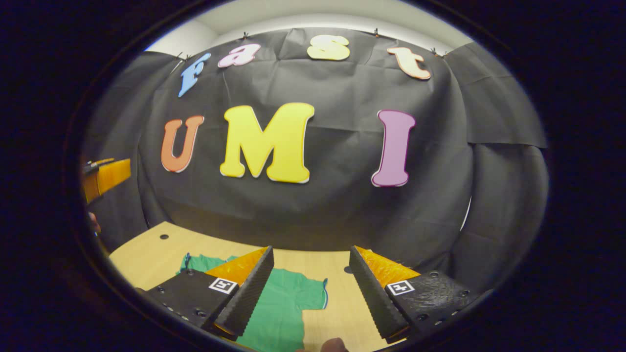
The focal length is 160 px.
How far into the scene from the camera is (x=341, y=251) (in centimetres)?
63.3

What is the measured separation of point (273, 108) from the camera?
0.507m

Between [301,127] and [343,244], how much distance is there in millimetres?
566

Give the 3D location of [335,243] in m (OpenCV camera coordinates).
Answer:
(0.095, 0.314, 0.624)

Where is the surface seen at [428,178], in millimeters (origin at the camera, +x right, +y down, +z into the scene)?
(468, -6, 518)

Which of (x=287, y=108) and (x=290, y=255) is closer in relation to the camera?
(x=287, y=108)

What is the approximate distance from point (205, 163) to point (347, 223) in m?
0.633

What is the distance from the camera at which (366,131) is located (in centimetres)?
50.9

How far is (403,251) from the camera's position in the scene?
565 mm

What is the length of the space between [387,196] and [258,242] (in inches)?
22.58

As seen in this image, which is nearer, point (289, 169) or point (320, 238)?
point (289, 169)

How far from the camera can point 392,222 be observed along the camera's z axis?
1.896 ft

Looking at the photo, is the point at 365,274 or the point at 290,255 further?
the point at 290,255

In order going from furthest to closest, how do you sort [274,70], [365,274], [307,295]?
[274,70] → [307,295] → [365,274]

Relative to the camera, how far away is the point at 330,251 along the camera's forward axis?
25.13 inches

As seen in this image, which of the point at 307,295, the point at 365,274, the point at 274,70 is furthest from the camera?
the point at 274,70

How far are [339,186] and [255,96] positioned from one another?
50.7 cm

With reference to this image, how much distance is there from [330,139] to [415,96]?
0.473 metres

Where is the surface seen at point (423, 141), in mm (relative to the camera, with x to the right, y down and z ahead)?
(448, -178, 506)

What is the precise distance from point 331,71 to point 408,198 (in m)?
0.683

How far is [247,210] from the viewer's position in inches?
21.31

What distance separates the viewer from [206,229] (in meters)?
0.577

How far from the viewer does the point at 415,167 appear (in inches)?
20.41
